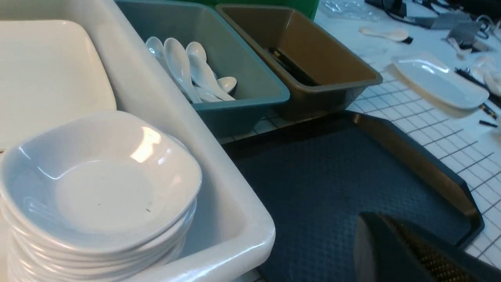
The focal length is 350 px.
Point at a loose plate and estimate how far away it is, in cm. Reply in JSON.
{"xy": [438, 80], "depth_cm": 93.8}
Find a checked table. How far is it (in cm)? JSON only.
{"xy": [415, 121], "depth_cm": 76.8}
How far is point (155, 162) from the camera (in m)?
0.301
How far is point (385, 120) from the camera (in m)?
0.672
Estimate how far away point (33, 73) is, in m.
0.426
